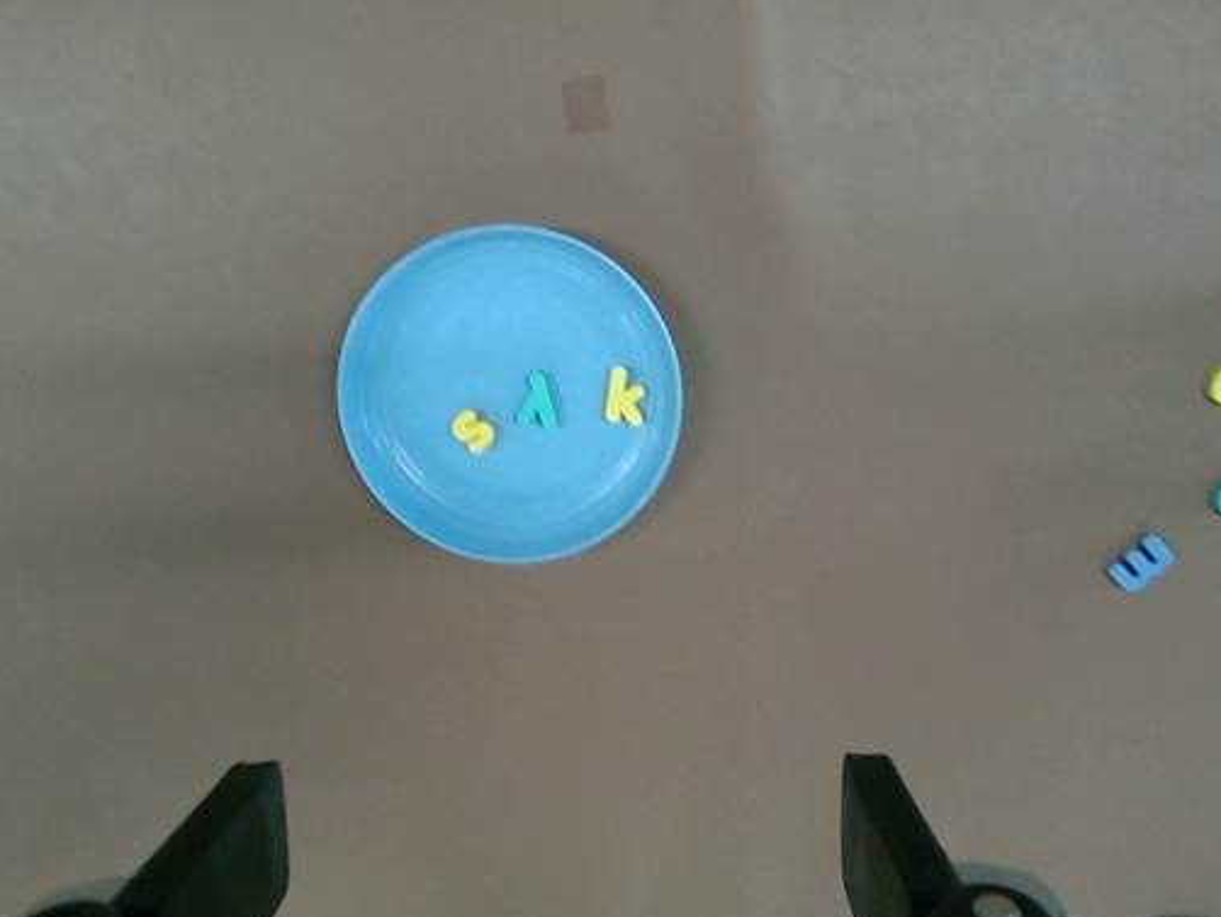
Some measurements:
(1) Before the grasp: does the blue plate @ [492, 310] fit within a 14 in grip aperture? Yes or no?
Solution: Yes
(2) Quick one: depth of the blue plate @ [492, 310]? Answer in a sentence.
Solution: The camera sees the blue plate @ [492, 310] at a depth of 548 mm.
